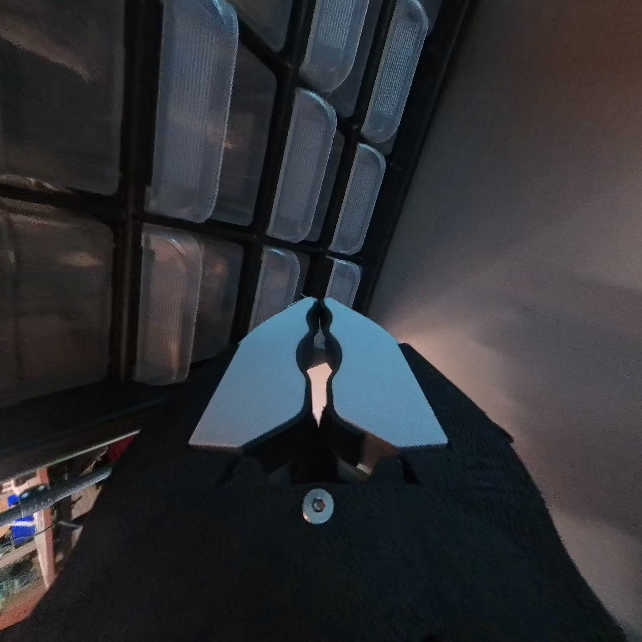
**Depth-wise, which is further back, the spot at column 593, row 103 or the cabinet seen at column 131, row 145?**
The spot at column 593, row 103.

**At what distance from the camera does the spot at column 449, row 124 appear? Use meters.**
It's 0.17 meters away.

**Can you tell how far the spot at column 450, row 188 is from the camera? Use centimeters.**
Approximately 17 centimeters.

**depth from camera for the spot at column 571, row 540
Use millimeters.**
About 147 millimeters.

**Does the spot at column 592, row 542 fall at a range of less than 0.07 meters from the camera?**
No

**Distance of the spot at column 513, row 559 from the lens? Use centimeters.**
Approximately 4 centimeters.

